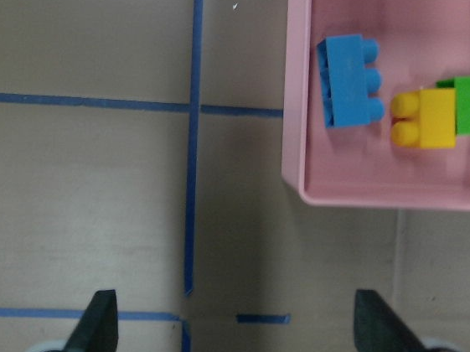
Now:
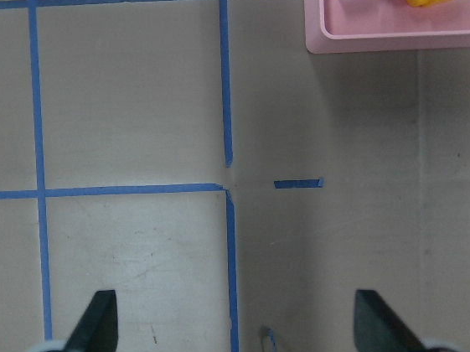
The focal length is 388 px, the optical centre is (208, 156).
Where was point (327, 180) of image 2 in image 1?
[294, 317]
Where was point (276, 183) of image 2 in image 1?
[238, 317]
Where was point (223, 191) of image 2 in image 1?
[179, 322]
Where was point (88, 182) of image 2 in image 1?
[25, 303]
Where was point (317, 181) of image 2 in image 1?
[284, 317]
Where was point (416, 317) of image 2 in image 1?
out of view
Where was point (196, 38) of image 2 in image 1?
[161, 152]
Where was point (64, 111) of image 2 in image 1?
[2, 223]
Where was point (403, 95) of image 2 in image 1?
[381, 232]
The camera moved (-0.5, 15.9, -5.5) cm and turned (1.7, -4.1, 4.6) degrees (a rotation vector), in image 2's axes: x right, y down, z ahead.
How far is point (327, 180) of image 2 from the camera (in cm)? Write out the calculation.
Match in image 1: (294, 317)
Lens distortion: small
With the camera's turn undone = (294, 317) rotated by (-1.7, 4.1, -4.6) degrees = (339, 325)
Disparity in y = 325 − 180 = 145 px
Pixels from centre = 325 − 156 = 169 px
Depth = (focal length × move down − pixels from centre × move ahead) / disparity = (388 × 15.9 − 169 × (-5.5)) / 145 = (6169.2 − (-929.5)) / 145 = 7098.7 / 145 = 49.0 cm
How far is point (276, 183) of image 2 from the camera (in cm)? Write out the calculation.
Match in image 1: (238, 317)
Lens distortion: small
With the camera's turn undone = (238, 317) rotated by (-1.7, 4.1, -4.6) degrees = (280, 328)
Disparity in y = 328 − 183 = 145 px
Pixels from centre = 328 − 156 = 172 px
Depth = (focal length × move down − pixels from centre × move ahead) / disparity = (388 × 15.9 − 172 × (-5.5)) / 145 = (6169.2 − (-946)) / 145 = 7115.2 / 145 = 49.1 cm
